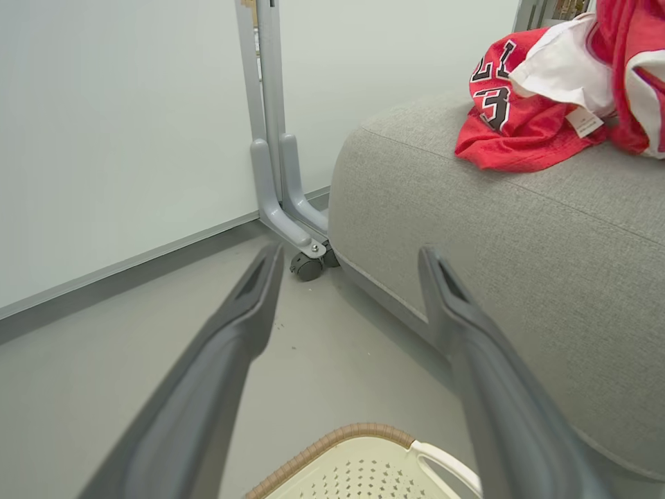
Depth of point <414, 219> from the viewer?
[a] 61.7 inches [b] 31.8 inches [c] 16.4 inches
[c] 16.4 inches

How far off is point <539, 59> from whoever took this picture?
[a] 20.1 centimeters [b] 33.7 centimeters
[b] 33.7 centimeters

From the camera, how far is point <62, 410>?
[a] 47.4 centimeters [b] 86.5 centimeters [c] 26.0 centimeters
[a] 47.4 centimeters

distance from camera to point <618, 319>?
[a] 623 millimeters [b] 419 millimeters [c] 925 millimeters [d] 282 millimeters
[d] 282 millimeters

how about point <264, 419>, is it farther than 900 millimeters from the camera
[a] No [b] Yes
[a] No

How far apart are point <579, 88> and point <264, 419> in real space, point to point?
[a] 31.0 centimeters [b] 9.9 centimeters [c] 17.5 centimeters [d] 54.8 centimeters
[d] 54.8 centimeters

